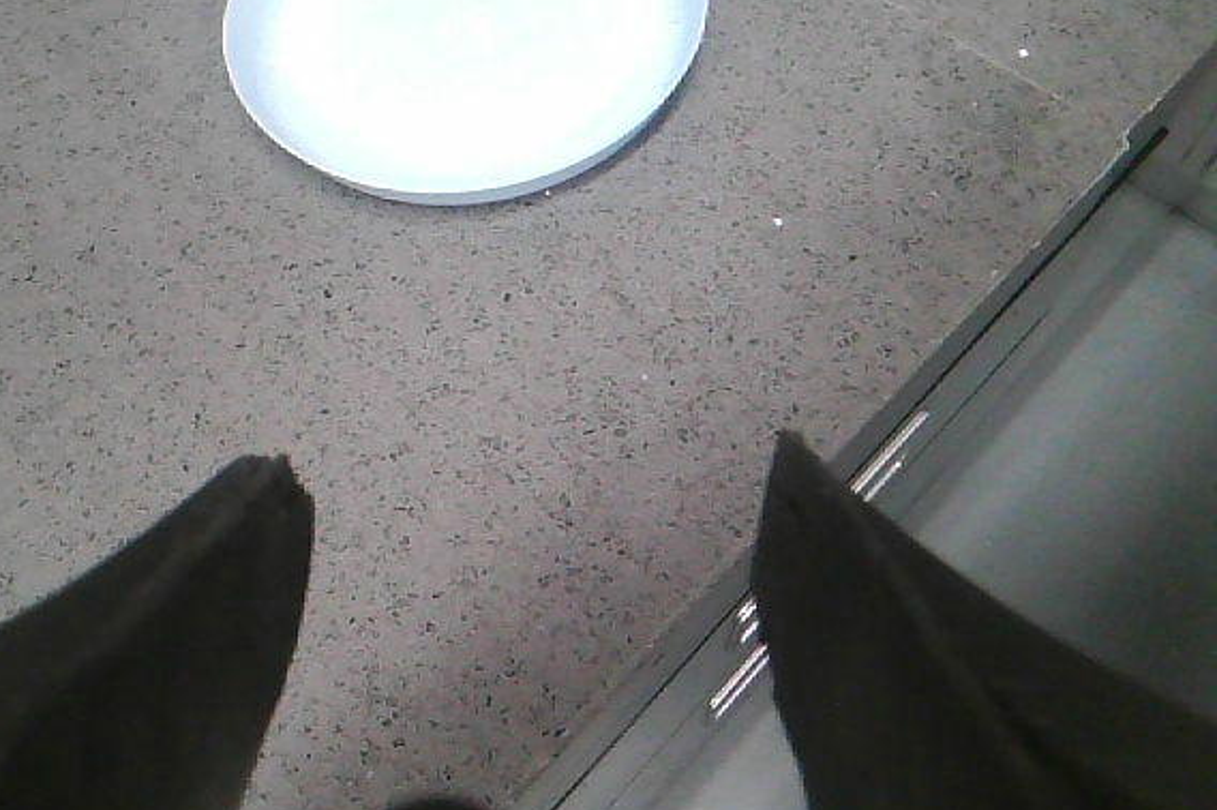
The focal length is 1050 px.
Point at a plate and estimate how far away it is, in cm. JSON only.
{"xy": [476, 11], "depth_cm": 41.8}
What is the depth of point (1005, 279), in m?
0.340
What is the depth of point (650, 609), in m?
0.295
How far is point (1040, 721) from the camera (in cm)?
7.0
